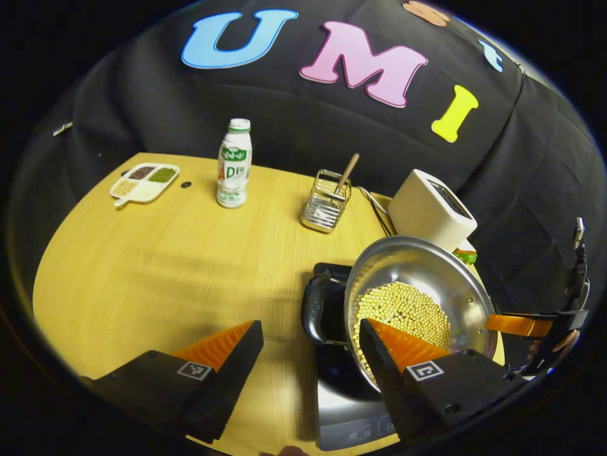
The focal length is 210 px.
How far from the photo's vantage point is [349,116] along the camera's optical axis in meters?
0.516

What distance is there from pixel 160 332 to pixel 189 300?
0.245 feet

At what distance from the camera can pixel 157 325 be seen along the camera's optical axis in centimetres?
19.5

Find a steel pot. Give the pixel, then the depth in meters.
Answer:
(442,278), 0.277 meters

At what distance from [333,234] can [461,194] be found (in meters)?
0.797

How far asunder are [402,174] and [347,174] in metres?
0.396

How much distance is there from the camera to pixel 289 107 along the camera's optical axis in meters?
0.483

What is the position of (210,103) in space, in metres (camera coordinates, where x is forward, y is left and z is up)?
(0.435, 0.272, 0.409)

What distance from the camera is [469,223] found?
0.312 m

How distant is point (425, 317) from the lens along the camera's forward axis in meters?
0.244

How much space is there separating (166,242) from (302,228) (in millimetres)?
271

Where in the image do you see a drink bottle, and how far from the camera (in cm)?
(234, 163), 33.8 cm

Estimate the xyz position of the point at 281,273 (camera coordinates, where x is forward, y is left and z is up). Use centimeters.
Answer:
(32.1, 3.7, -8.5)

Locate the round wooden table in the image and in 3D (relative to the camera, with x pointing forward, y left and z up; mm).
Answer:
[157,272], at (255, 234, -79)

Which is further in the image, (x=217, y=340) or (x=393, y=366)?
(x=217, y=340)

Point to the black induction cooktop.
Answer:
(347,405)

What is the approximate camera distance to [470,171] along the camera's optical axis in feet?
2.216

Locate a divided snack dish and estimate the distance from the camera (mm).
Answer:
[143, 180], 372 mm

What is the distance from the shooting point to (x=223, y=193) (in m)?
0.387

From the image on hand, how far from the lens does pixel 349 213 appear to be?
0.503 m

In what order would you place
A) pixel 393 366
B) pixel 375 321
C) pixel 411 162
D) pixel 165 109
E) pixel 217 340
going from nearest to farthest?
pixel 393 366 → pixel 217 340 → pixel 375 321 → pixel 165 109 → pixel 411 162

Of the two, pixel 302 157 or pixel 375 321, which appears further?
pixel 302 157

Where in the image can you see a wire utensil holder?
[327,202]
